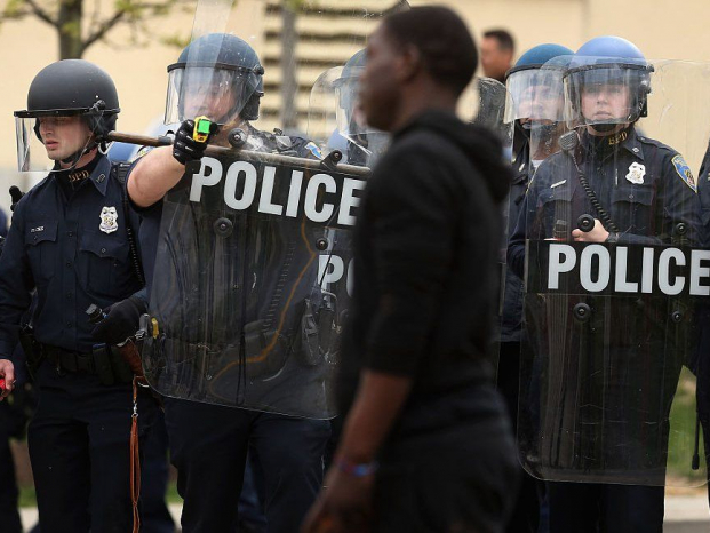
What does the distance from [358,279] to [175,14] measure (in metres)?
15.5

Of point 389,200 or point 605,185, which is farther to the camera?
point 605,185

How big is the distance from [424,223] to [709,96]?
4.43 meters

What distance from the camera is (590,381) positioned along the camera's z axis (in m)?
9.14

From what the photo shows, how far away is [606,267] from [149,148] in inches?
64.1

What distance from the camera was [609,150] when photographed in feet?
30.4

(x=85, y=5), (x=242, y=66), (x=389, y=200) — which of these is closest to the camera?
(x=389, y=200)

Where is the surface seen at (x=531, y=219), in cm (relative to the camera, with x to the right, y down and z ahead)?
(61, -16, 936)

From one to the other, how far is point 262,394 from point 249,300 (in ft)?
1.01

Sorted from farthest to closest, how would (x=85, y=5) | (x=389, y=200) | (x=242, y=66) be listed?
(x=85, y=5), (x=242, y=66), (x=389, y=200)

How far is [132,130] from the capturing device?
74.3 feet

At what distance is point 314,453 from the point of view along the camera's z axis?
885 cm

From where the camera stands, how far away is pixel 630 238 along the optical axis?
29.9ft

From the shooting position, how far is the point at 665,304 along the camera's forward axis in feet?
29.9

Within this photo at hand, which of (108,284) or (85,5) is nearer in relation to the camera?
(108,284)

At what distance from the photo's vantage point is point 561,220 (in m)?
9.22

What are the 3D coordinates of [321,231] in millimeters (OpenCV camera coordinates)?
(-109, -115, 8906)

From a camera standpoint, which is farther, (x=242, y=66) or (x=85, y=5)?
(x=85, y=5)

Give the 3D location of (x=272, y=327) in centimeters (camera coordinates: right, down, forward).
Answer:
(-27, 20, 880)

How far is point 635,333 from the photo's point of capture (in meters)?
9.11

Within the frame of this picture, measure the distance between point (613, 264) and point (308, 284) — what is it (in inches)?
41.0

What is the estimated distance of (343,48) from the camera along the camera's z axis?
9.30 metres

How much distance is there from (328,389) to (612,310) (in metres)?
1.00
